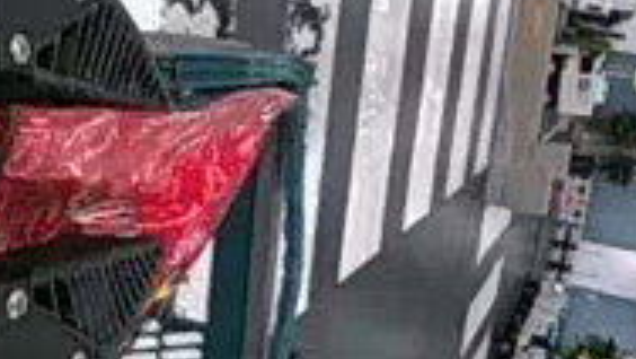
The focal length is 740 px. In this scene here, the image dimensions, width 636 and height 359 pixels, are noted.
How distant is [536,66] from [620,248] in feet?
25.650

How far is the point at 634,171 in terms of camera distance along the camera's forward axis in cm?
1276.4

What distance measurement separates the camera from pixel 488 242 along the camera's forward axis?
7.189 m

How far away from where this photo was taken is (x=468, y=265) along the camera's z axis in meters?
6.310

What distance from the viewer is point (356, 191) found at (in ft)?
10.554

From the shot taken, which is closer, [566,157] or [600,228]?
[566,157]

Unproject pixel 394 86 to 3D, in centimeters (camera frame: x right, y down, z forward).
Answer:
(36.2, -43.4, 339.9)

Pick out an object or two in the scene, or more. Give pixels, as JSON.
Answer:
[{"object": "bag", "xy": [133, 174]}]

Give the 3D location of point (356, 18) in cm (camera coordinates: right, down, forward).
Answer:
(15.7, -62.2, 283.5)

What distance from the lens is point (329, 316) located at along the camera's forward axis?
3.217 m

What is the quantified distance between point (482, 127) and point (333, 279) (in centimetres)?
279.7

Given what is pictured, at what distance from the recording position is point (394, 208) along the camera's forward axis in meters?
3.783

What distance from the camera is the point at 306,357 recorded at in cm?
305.0

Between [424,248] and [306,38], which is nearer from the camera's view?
[306,38]

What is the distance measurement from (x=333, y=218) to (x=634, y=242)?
12094 millimetres

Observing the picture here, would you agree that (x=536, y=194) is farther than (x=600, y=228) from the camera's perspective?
No

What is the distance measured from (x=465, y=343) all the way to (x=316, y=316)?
14.440 feet

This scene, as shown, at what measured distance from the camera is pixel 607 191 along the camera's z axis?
44.592ft
